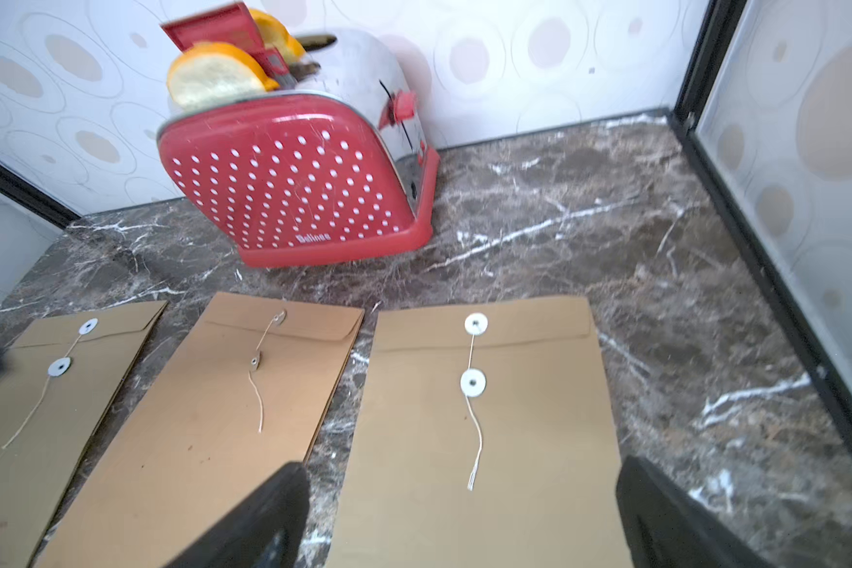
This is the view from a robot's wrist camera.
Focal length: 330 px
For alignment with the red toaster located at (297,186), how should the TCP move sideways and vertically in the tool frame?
17.9 centimetres to the left, 2.6 centimetres up
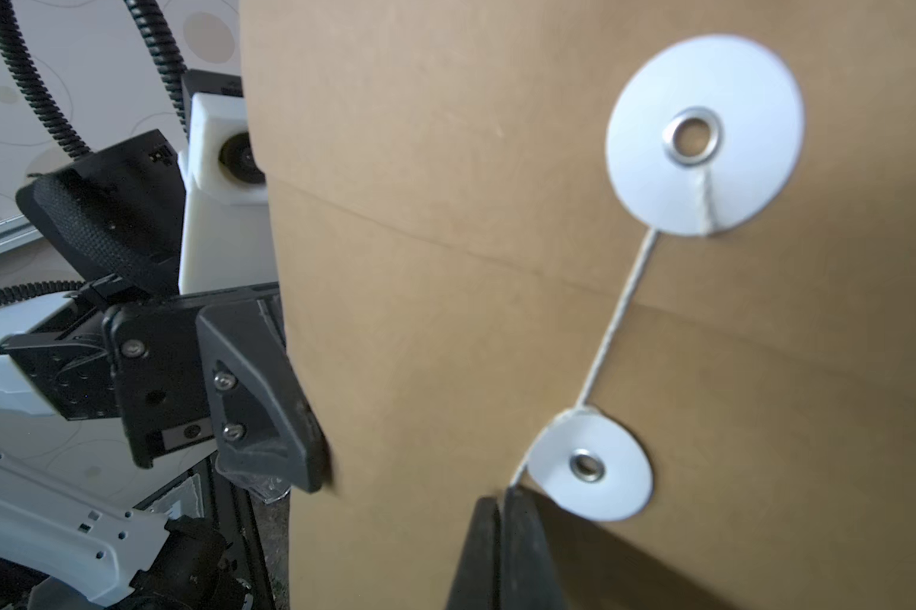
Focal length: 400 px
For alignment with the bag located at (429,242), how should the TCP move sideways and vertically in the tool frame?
1.5 centimetres to the left, 6.0 centimetres up
